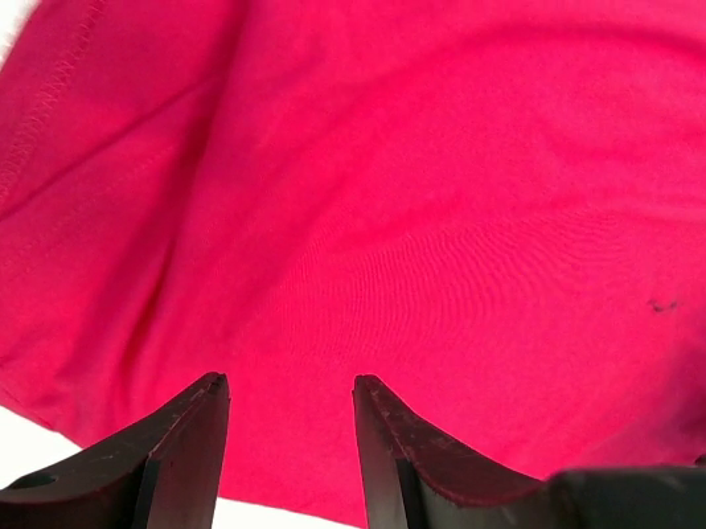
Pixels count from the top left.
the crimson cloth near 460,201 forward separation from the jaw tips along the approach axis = 11.9 cm
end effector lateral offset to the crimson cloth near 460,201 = right: 7.8 cm
